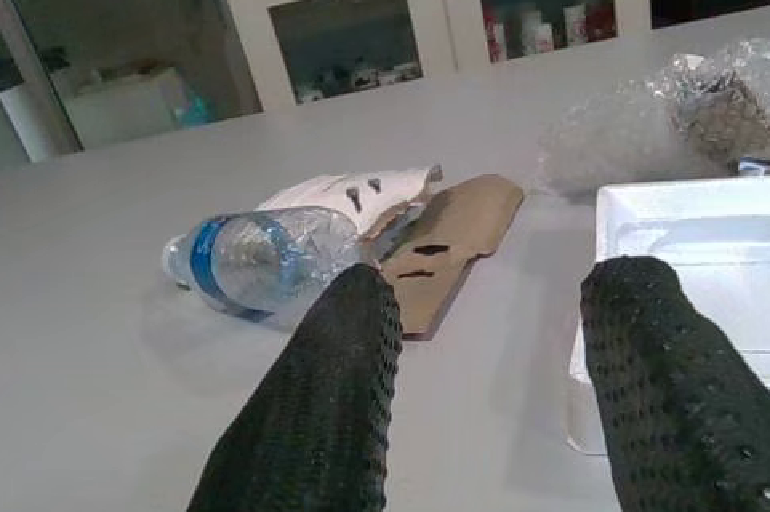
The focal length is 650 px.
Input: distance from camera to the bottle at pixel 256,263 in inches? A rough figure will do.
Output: 13 in
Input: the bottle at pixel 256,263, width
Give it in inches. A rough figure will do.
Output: 2 in
